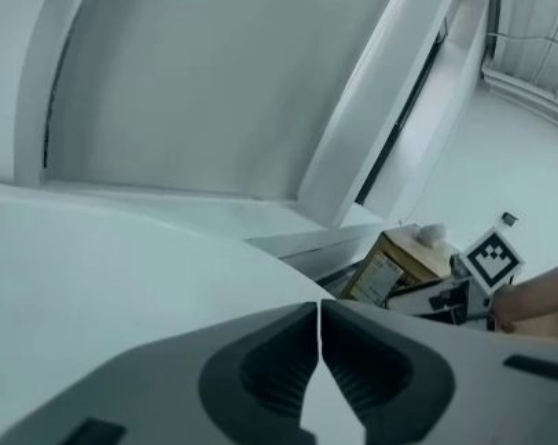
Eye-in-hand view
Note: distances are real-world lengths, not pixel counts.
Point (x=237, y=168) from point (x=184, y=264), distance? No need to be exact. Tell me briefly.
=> Best guess: 377 millimeters.
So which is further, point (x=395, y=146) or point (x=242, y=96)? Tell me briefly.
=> That would be point (x=395, y=146).
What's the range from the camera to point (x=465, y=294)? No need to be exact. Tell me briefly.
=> The camera is 194 millimeters from point (x=465, y=294).
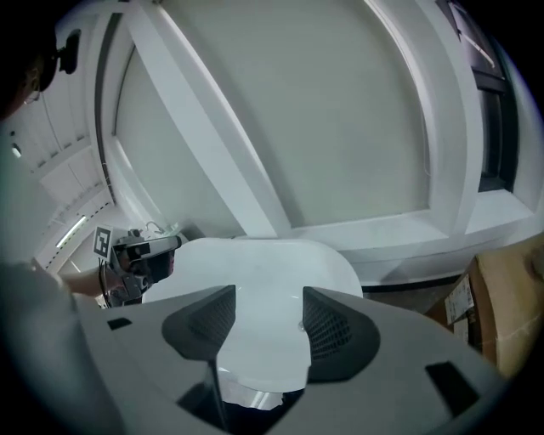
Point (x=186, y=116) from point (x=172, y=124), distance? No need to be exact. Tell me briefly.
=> Best guess: 399 millimeters.
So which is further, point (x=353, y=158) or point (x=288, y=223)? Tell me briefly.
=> That would be point (x=288, y=223).
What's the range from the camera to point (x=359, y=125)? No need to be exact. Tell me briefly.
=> The camera is 360 millimeters from point (x=359, y=125).
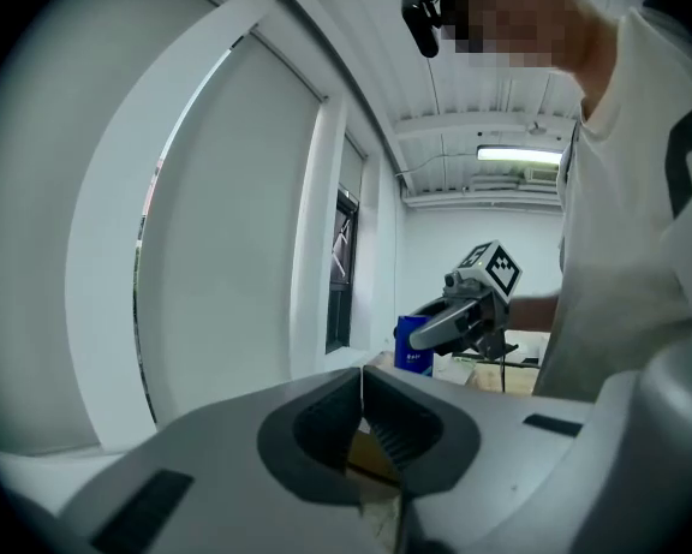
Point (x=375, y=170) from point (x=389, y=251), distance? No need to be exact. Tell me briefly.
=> Best guess: 980 millimeters.
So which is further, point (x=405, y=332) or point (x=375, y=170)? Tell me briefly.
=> That would be point (x=375, y=170).
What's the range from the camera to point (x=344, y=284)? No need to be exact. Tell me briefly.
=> The camera is 1814 millimeters from point (x=344, y=284).
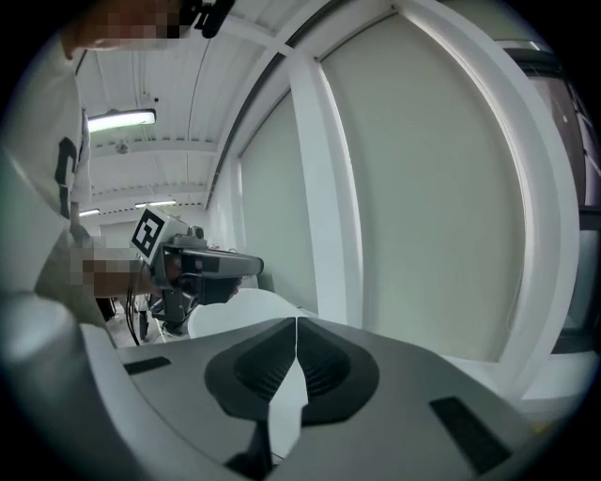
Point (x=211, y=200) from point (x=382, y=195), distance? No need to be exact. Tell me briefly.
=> Best guess: 4530 millimeters.
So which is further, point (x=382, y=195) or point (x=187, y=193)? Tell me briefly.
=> That would be point (x=187, y=193).
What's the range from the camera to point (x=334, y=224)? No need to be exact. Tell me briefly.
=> The camera is 660 millimeters from point (x=334, y=224).
